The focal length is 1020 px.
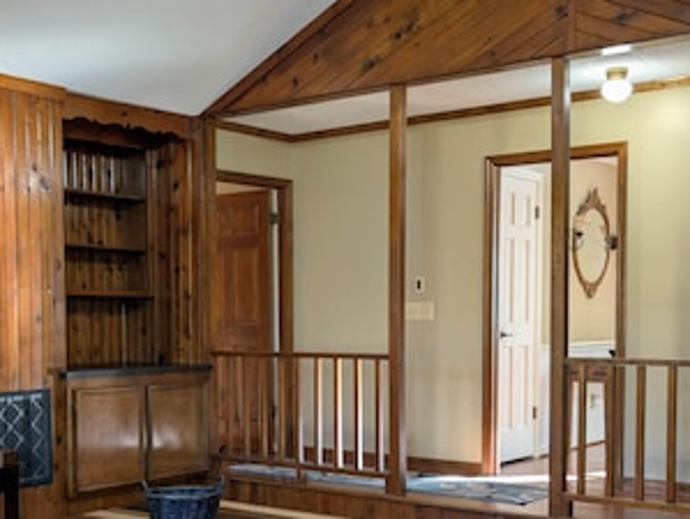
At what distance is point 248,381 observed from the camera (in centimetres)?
675

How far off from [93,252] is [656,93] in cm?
367

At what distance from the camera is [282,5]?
591cm

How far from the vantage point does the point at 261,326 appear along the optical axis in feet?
25.9

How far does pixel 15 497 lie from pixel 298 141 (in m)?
3.95

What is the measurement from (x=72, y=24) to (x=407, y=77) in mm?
1821

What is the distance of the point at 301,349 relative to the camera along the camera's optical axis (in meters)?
7.85

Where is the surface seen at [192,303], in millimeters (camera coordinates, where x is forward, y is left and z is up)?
(6717, 1016, -291)

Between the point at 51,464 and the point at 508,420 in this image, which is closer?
the point at 51,464

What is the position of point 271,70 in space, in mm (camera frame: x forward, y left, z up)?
(6390, 465, 1150)

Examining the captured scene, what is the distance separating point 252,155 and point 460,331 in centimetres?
202

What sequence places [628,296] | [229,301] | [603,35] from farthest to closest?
1. [229,301]
2. [628,296]
3. [603,35]

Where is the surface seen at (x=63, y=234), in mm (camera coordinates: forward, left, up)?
(6041, 1696, 156)

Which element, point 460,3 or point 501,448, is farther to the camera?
point 501,448

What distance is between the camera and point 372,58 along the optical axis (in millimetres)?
5937

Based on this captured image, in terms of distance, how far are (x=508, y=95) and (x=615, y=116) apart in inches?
26.4

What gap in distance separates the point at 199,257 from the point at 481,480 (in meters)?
2.38

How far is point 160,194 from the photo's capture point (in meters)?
6.90

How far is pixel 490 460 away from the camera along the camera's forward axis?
7.05 meters

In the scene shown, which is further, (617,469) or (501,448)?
(501,448)

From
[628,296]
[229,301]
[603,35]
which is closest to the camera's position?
[603,35]

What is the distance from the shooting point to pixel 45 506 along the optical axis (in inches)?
221

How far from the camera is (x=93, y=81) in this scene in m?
5.92
